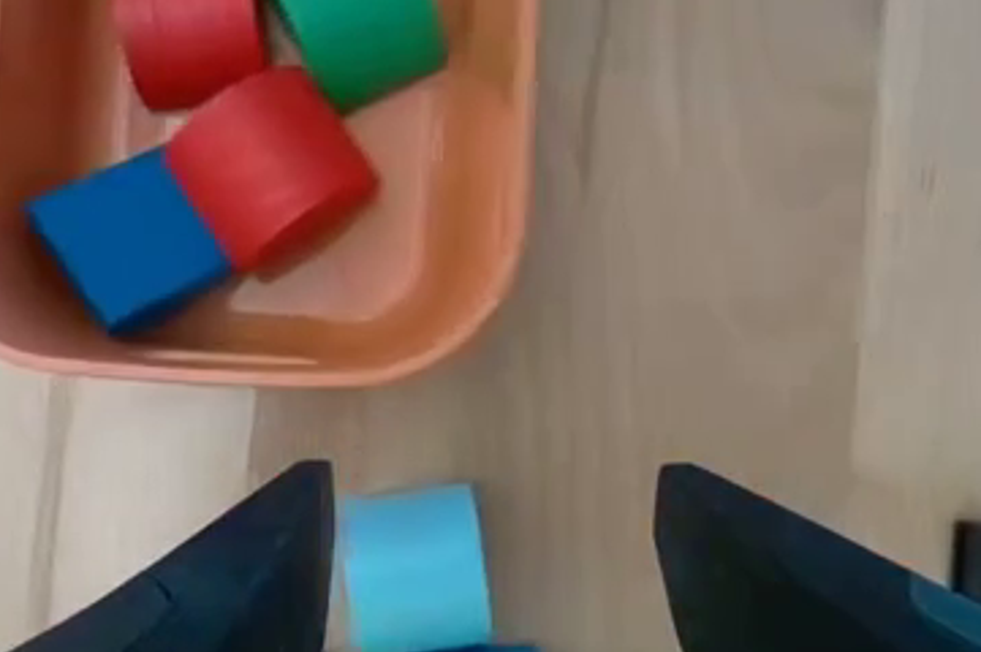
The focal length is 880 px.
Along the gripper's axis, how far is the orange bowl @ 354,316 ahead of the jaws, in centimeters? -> The fingertips would draw even with the orange bowl @ 354,316 after a forward move of 9.7 centimeters.
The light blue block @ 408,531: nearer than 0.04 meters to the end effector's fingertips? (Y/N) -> N
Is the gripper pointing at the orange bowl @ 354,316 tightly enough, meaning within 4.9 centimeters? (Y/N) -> Y
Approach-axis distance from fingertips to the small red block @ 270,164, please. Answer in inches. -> Only counting the approach direction, the small red block @ 270,164 is forward of the fingertip plane by 3.2 inches.
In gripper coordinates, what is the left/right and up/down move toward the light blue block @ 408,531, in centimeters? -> In the end effector's frame, pointing the fingers straight at the light blue block @ 408,531 calls for a shift of 1.1 centimeters to the left and 4.4 centimeters down.
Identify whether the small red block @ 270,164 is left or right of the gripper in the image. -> With respect to the fingers, the small red block @ 270,164 is located on the left.
